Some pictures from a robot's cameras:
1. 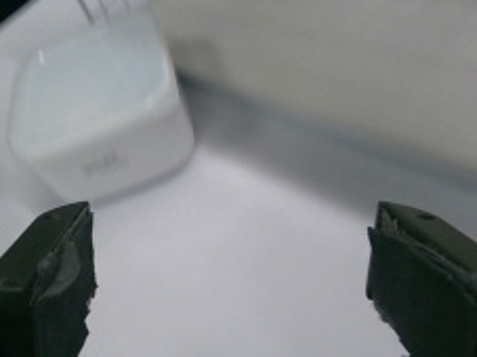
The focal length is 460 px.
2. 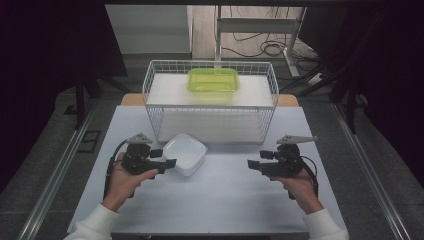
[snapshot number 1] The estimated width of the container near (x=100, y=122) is 110 mm.
